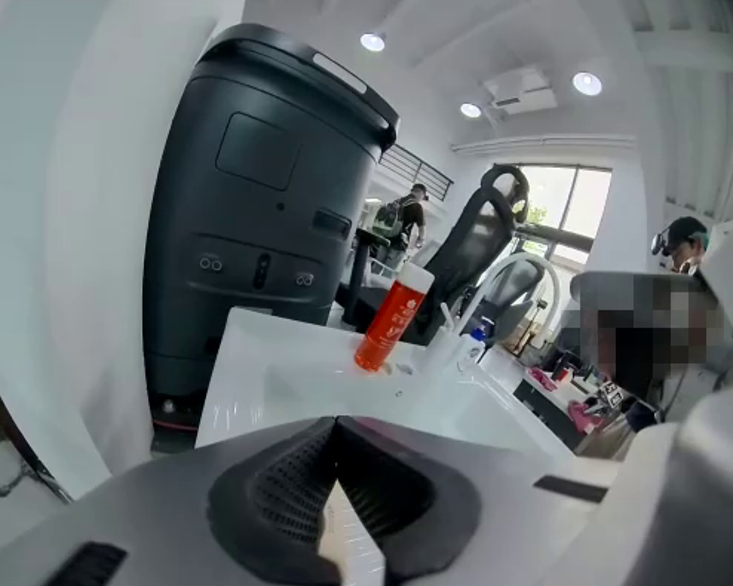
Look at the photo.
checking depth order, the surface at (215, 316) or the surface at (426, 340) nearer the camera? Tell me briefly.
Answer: Going with the surface at (215, 316).
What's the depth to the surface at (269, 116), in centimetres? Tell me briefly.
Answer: 36.1 centimeters from the camera.
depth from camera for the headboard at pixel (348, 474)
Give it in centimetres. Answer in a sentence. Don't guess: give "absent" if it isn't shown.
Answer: absent
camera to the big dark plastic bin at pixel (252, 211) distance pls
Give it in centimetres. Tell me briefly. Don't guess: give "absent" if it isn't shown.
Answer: About 41.8 centimeters.
